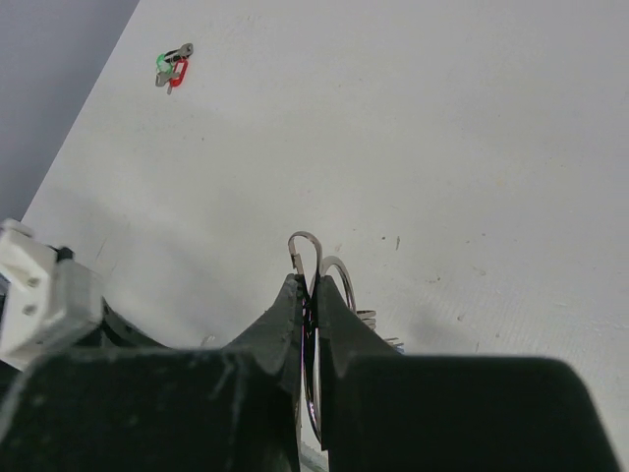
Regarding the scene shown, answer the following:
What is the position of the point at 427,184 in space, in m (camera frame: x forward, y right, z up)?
(0.416, 0.121, 0.059)

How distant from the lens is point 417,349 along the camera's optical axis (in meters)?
0.378

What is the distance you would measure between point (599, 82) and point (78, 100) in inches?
31.86

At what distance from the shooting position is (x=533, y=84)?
40.3 centimetres

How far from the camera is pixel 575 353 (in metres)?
0.332

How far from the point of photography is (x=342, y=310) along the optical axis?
0.345ft

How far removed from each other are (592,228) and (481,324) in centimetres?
13.5

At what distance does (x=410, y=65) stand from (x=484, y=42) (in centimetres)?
8.4

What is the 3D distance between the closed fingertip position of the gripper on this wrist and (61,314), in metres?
0.147

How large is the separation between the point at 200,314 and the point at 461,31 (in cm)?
46.3

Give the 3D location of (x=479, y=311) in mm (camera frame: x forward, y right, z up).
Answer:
(367, 157, -70)

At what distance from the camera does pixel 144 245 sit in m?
0.536

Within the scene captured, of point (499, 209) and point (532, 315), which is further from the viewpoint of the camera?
point (499, 209)

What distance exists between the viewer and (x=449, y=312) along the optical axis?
376 mm

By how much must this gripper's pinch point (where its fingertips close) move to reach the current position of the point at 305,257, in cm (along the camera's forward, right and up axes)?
(29.7, -1.1, -0.4)

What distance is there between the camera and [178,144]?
1.845 feet

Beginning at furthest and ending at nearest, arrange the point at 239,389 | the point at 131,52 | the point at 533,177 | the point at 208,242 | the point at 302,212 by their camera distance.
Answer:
the point at 131,52, the point at 208,242, the point at 302,212, the point at 533,177, the point at 239,389

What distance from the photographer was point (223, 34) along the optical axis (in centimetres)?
58.7

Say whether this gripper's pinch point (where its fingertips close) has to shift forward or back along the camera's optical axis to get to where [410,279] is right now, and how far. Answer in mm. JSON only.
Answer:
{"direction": "forward", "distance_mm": 248}

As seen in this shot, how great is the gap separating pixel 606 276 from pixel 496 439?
1.293ft

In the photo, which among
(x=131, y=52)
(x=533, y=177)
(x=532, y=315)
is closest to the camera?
(x=532, y=315)

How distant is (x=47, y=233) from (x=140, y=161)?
203 millimetres

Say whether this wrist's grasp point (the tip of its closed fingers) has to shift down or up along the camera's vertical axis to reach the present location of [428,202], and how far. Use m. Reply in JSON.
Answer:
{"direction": "up", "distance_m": 0.057}

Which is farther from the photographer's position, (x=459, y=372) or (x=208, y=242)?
(x=208, y=242)

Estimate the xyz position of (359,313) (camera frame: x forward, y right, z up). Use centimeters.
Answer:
(40.5, 4.6, -7.9)

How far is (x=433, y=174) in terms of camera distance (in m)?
0.416

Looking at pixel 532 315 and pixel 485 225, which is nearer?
pixel 532 315
